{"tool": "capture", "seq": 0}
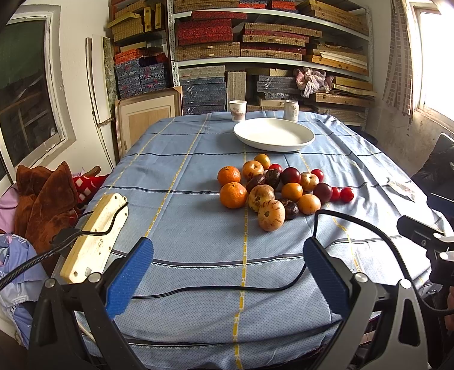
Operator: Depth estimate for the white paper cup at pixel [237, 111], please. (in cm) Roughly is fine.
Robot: 70 cm
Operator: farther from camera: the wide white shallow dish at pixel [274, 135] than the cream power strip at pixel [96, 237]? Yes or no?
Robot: yes
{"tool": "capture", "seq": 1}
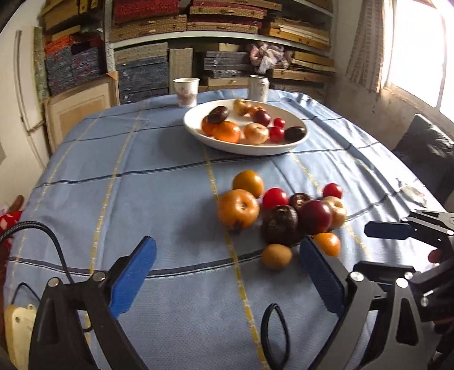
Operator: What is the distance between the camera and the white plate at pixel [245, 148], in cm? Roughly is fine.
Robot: 27 cm
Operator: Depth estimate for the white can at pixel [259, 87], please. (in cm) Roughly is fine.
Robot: 51 cm
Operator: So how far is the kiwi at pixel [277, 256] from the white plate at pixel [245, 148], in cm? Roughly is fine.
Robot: 17 cm
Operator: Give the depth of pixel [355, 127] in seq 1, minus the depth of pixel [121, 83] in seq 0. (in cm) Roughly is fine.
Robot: -90 cm
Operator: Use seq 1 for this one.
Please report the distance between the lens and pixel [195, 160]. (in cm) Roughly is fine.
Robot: 29 cm
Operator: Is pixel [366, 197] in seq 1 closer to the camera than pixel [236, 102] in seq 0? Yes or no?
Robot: yes
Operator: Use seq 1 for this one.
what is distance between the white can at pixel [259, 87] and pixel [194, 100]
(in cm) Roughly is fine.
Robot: 20 cm
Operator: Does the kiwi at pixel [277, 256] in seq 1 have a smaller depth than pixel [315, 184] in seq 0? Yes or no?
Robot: yes
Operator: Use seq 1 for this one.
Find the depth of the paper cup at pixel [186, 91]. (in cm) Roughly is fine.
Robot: 47 cm
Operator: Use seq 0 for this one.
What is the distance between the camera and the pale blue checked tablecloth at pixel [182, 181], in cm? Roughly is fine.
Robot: 40 cm
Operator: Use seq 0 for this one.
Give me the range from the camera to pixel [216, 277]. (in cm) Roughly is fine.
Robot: 21 cm
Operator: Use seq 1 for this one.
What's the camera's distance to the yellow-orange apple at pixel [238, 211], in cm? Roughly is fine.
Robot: 18 cm
